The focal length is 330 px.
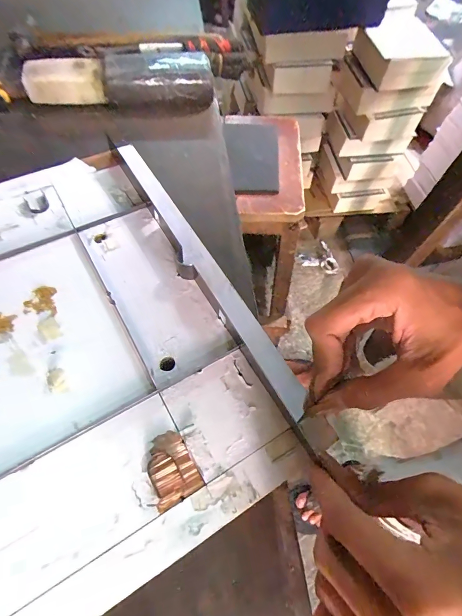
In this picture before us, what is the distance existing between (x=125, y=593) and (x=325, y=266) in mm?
1234

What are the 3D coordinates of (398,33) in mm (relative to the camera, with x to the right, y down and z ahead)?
(474, -775, 944)

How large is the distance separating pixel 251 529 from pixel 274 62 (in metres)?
1.08

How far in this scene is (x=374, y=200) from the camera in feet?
4.01

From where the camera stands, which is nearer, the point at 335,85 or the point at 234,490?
the point at 234,490

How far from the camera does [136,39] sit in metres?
0.46

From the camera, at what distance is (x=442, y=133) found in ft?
3.84

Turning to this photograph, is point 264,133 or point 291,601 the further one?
point 264,133

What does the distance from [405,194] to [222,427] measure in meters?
1.40

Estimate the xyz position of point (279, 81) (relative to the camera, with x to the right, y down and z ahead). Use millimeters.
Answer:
(137, -647, 955)

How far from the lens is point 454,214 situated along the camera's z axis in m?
0.76

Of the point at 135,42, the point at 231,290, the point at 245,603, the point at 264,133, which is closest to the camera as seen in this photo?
the point at 245,603

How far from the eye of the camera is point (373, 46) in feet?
3.06

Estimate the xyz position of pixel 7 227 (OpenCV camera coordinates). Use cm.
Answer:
(-19.1, -6.8, 28.5)

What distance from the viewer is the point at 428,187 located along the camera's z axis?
1322 mm

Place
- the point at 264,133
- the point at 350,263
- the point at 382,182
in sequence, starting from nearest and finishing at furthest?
1. the point at 264,133
2. the point at 382,182
3. the point at 350,263

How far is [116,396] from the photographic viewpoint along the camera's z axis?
222mm

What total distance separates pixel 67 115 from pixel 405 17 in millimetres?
1023

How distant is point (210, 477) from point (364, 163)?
1.12 metres

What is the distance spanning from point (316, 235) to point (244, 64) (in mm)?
940

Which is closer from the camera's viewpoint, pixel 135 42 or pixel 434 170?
pixel 135 42

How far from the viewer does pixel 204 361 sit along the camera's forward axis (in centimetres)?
23.9

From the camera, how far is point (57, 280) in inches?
10.36
